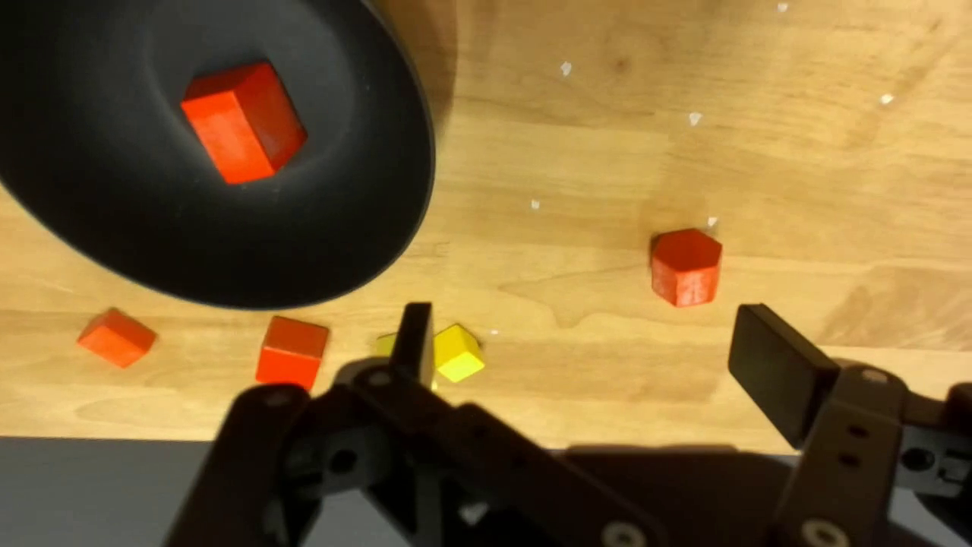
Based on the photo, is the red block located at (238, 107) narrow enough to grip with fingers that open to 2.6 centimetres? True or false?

False.

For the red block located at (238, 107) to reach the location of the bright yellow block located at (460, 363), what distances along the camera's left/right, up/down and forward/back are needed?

Right by 8.5 centimetres, down by 12.8 centimetres, forward by 14.2 centimetres.

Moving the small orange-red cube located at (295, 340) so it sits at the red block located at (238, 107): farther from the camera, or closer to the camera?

Closer.

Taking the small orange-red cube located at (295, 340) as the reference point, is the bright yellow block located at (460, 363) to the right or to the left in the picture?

Right.

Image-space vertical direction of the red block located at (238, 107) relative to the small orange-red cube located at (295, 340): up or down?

Up.

